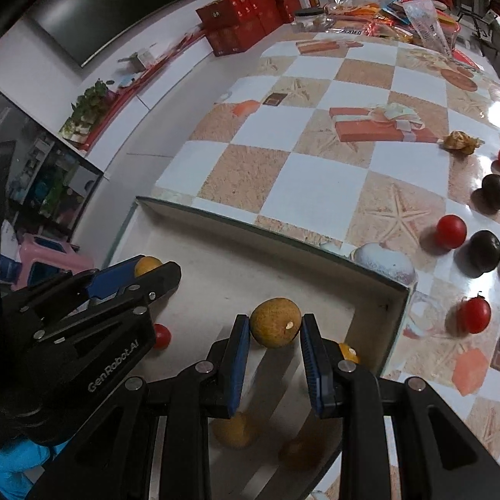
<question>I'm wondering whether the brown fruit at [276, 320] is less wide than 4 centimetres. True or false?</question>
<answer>true</answer>
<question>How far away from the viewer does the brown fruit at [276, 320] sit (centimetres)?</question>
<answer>Estimated at 10.7 centimetres.</answer>
